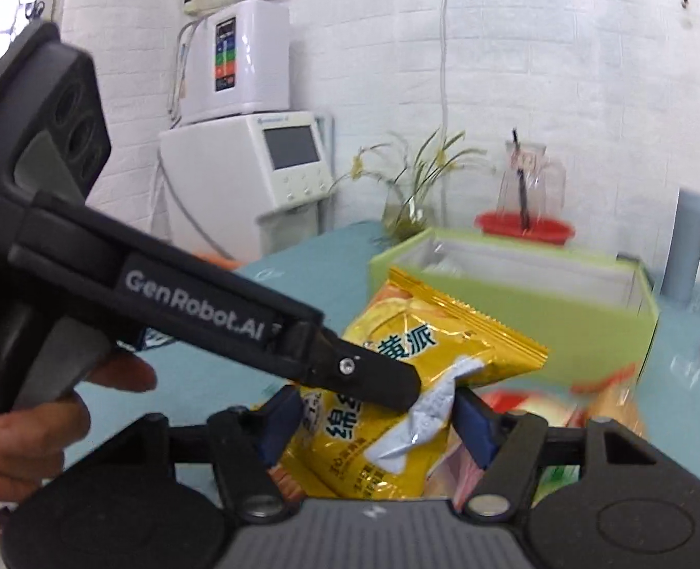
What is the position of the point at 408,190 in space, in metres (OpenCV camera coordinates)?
(0.114, -0.185, 0.730)

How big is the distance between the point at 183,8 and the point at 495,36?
0.99 metres

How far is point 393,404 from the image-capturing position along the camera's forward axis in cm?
11.5

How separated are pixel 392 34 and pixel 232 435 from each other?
2.961 feet

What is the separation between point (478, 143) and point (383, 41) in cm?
33.3

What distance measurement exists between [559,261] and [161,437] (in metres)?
0.45

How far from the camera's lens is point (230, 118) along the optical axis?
775 millimetres

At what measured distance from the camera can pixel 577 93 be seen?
57.3 cm

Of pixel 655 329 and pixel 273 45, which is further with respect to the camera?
pixel 273 45

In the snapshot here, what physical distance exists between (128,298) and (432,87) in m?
0.82

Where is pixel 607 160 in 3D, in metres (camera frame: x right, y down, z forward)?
(0.486, -0.246, 0.585)

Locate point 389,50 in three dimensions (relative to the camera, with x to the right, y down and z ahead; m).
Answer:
(0.080, -0.536, 0.759)

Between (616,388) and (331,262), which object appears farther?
(331,262)

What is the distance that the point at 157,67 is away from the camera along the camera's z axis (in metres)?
0.94

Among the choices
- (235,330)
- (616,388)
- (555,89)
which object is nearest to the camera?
(235,330)

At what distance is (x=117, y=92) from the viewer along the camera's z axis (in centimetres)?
86.3

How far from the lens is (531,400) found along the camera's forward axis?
23.8cm

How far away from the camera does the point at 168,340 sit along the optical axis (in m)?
0.43

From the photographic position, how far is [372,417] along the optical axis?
0.12m

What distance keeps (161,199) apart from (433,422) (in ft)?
3.76

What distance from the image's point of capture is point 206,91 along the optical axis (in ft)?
2.68

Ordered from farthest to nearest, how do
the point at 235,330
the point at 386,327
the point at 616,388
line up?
the point at 616,388
the point at 386,327
the point at 235,330

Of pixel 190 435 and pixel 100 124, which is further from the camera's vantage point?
pixel 100 124
